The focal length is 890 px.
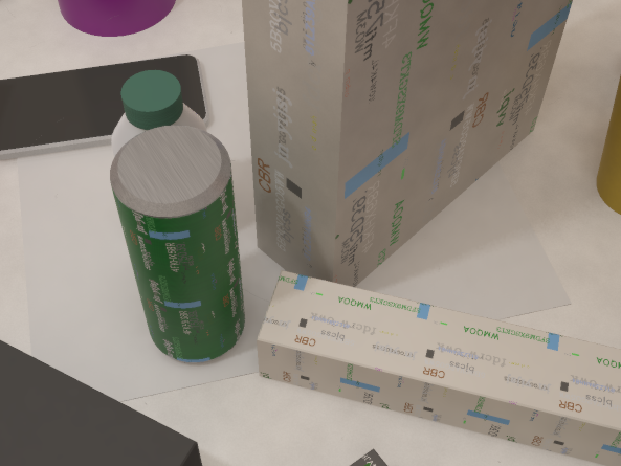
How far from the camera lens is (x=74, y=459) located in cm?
38.3

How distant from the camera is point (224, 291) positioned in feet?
1.412

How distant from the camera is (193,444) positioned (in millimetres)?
388

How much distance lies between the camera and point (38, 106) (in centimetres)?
57.8

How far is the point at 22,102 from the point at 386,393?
1.028ft

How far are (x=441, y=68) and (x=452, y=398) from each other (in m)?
0.157

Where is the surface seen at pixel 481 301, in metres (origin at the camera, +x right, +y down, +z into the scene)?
(0.095, 0.038, 0.500)

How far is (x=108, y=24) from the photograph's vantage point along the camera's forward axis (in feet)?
2.047

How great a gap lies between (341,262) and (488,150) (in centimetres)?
13.0

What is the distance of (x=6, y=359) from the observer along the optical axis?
0.412m

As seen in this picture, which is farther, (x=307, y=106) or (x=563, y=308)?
(x=563, y=308)

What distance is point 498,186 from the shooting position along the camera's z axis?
550 millimetres

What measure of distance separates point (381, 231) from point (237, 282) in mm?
91

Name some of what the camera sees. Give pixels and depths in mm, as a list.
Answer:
- box [463,370]: 430 mm
- can [182,239]: 382 mm
- phone [74,106]: 578 mm

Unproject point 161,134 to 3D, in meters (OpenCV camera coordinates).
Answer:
(-0.066, -0.044, 0.392)

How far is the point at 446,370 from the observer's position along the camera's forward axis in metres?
0.430
